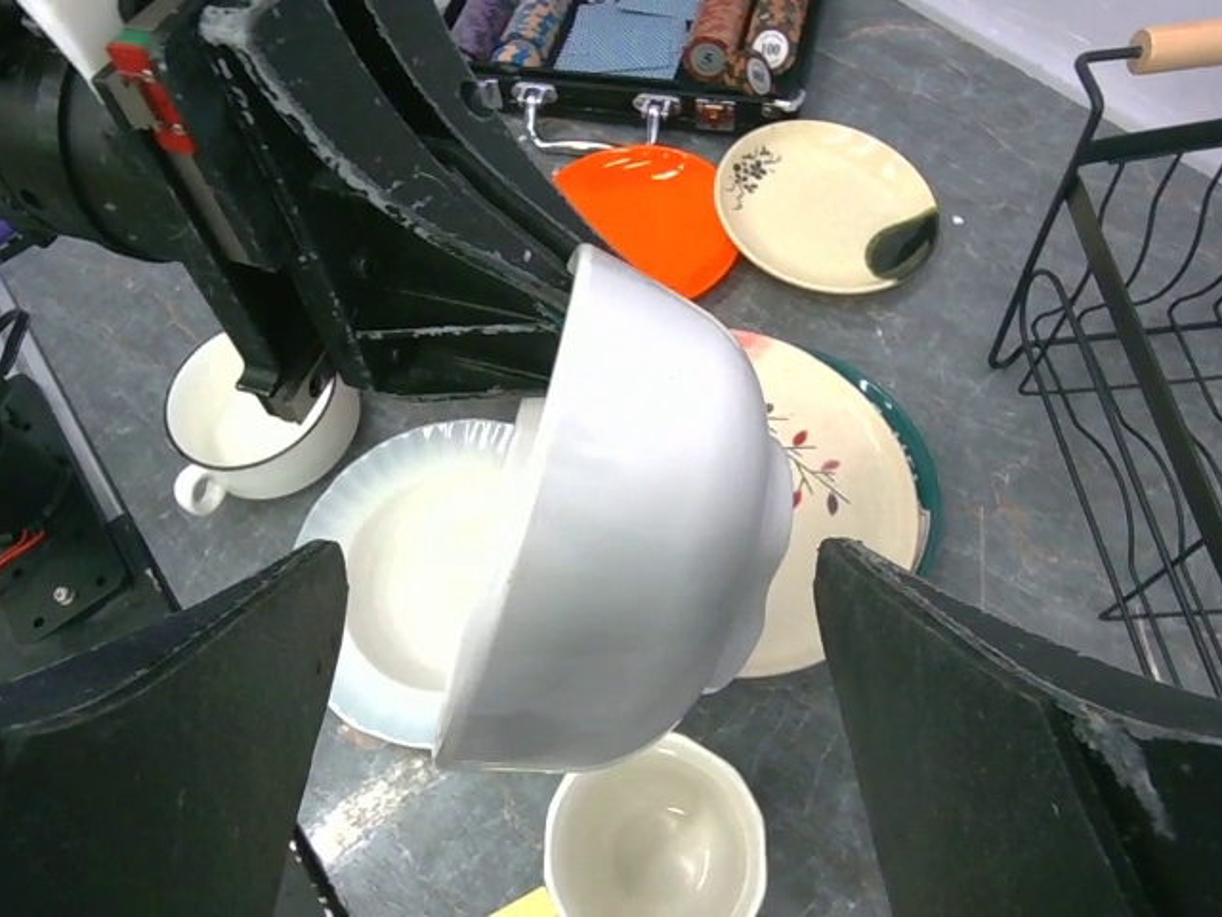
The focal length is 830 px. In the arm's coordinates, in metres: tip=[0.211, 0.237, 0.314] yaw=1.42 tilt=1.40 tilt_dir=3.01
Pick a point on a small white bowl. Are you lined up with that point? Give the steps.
Small white bowl: at (655, 830)
Going straight down, the gripper lands at: (579, 554)
Offset right in the image ≈ 0.005 m
Offset up in the image ≈ -0.022 m
Image right, in the arm's axes = (cos(yaw), sin(yaw)) = (cos(1.42), sin(1.42)) = (0.150, 0.989)
Image up, in the arm's axes = (-sin(yaw), cos(yaw)) = (-0.989, 0.150)
Move = offset right · image right + offset up · image up = 0.005 · (0.150, 0.989) + (-0.022) · (-0.989, 0.150) = (0.023, 0.002) m
New position = tip + move = (0.211, 0.237) + (0.023, 0.002) = (0.234, 0.239) m
Distance to move = √(0.023² + 0.002²) = 0.023 m
Lined up (within 0.02 m)? 0.023 ≥ 0.02, so no
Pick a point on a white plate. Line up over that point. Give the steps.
White plate: at (403, 511)
Going straight down, the gripper lands at: (579, 554)
Offset right in the image ≈ -0.133 m
Offset up in the image ≈ 0.149 m
Image right, in the arm's axes = (cos(yaw), sin(yaw)) = (cos(1.42), sin(1.42)) = (0.150, 0.989)
Image up, in the arm's axes = (-sin(yaw), cos(yaw)) = (-0.989, 0.150)
Move = offset right · image right + offset up · image up = -0.133 · (0.150, 0.989) + 0.149 · (-0.989, 0.150) = (-0.167, -0.109) m
New position = tip + move = (0.211, 0.237) + (-0.167, -0.109) = (0.044, 0.128) m
Distance to move = √((-0.167)² + (-0.109)²) = 0.199 m
Lined up before moving (within 0.02 m)? 0.199 ≥ 0.02, so no
